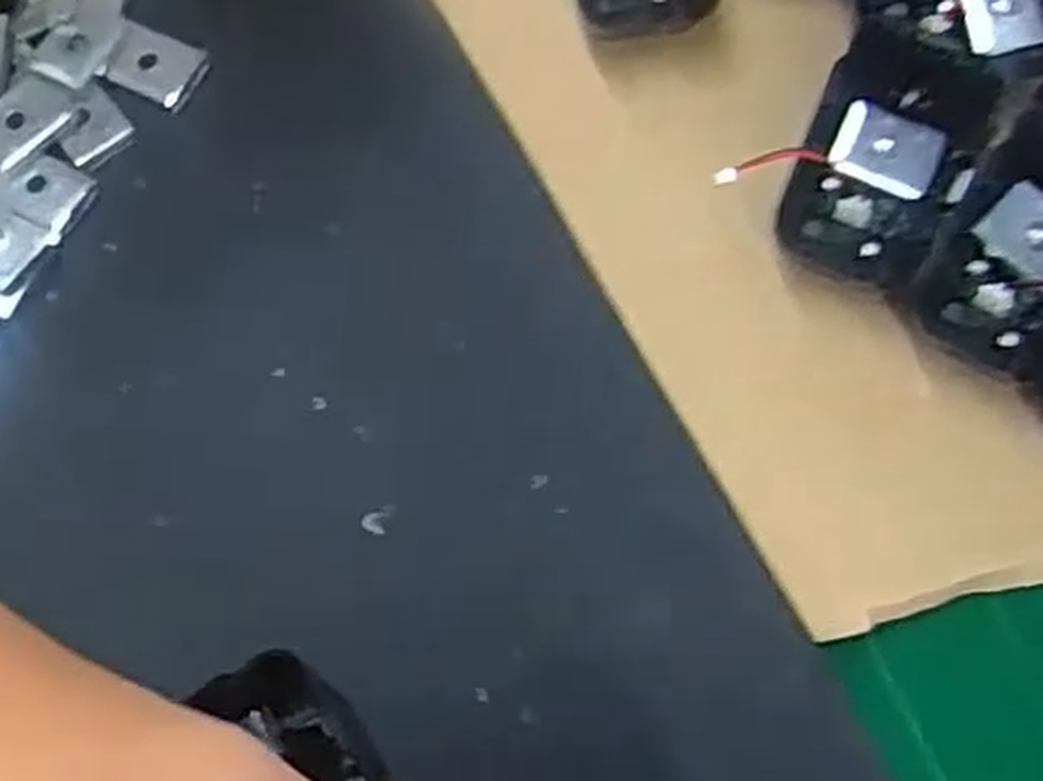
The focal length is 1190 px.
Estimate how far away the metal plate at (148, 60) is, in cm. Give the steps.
Edges: (114, 44), (200, 83)
Actual size ≈ 2.8 cm
Size in pixels = √((200 - 114)² + (83 - 44)²) = 94 px
Depth = focal length · actual size / size in pixels = 1190 · 2.8 / 94 = 35.4 cm
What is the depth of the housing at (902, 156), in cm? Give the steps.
Edges: (933, 45), (825, 275)
Actual size ≈ 7.0 cm
Size in pixels = √((933 - 825)² + (275 - 45)²) = 254 px
Depth = focal length · actual size / size in pixels = 1190 · 7.0 / 254 = 32.8 cm
